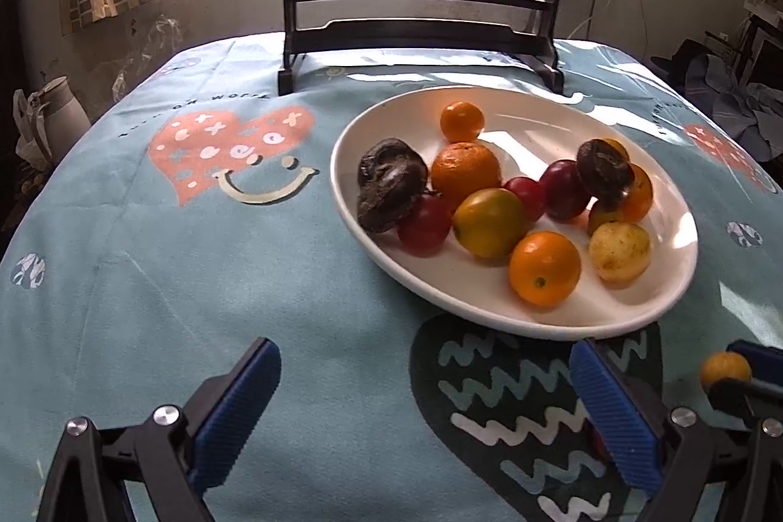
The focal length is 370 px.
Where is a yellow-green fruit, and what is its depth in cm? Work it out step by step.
Pixel: (488, 220)
Endpoints: (468, 250), (512, 193)
Apparent size = √((512 - 468)² + (250 - 193)²) = 72 px
True size ≈ 3.9 cm
Depth = focal length × true size / apparent size = 370 × 3.9 / 72 = 20.0 cm
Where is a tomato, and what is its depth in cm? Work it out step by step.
Pixel: (425, 228)
Endpoints: (407, 249), (446, 203)
Apparent size = √((446 - 407)² + (249 - 203)²) = 60 px
True size ≈ 3.3 cm
Depth = focal length × true size / apparent size = 370 × 3.3 / 60 = 20.4 cm
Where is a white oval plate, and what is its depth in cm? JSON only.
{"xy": [528, 131], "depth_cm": 32.0}
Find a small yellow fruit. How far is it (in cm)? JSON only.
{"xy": [722, 364], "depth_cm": 11.7}
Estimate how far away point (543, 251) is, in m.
0.168
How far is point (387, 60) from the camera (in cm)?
43.9
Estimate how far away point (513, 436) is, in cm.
14.5
